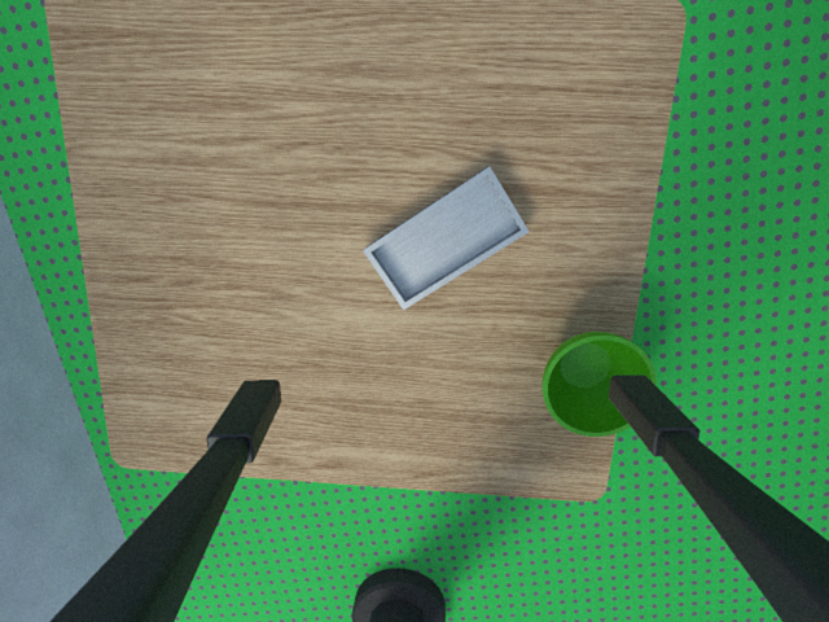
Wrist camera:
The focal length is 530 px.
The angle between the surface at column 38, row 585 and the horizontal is 90°.
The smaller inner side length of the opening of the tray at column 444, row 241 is 0.05 metres.
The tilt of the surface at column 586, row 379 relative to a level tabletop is 0°.
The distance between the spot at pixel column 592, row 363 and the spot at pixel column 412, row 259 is 0.17 metres.
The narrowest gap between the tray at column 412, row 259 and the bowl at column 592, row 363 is 0.08 metres.
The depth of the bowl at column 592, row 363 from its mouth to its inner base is 0.04 metres.
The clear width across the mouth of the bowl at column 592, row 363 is 0.08 metres.
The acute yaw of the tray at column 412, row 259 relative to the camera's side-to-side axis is 34°.
